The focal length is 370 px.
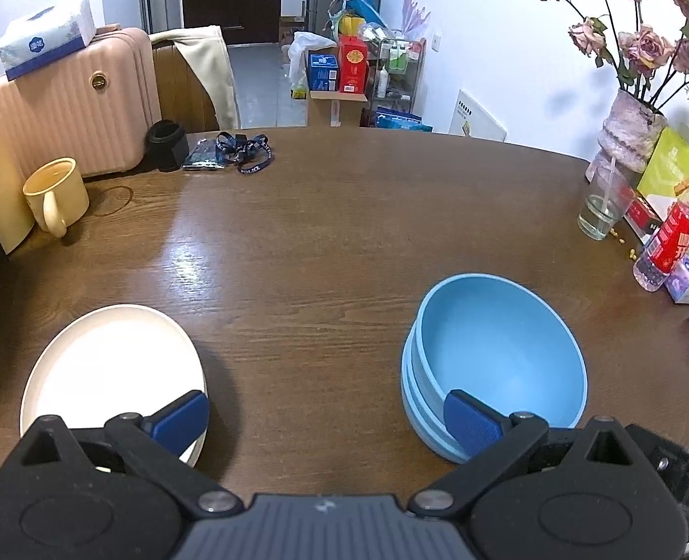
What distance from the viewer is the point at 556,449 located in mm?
79

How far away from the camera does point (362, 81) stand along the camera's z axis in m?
1.714

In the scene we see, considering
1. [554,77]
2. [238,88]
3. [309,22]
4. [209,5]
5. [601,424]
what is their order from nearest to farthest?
1. [601,424]
2. [554,77]
3. [309,22]
4. [238,88]
5. [209,5]

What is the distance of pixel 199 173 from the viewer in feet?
1.718

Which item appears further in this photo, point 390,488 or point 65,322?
point 65,322

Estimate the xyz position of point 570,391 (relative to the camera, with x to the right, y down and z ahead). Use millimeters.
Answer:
(177, 83, 241)

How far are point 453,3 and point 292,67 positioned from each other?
3.410 feet

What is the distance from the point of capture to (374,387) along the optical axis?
1.059ft

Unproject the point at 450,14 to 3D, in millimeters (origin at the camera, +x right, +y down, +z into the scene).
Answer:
(507, -1254, 1364)

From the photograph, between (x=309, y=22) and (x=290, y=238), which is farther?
(x=309, y=22)

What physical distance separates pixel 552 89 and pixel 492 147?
46.8 cm

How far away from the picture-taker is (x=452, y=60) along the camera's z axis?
1.450 meters

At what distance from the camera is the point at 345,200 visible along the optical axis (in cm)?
50.2

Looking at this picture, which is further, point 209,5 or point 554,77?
point 209,5

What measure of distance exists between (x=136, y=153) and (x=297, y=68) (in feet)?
5.874

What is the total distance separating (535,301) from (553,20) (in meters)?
1.053

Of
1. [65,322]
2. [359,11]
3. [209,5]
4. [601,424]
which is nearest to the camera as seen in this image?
[601,424]

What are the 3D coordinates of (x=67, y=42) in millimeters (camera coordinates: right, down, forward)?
(-365, -331, 315)

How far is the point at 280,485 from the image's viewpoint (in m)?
0.255

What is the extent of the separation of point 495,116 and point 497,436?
1.378 m

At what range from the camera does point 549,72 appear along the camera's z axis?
863 millimetres

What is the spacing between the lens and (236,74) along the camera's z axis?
2.987 m

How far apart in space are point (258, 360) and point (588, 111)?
0.989m
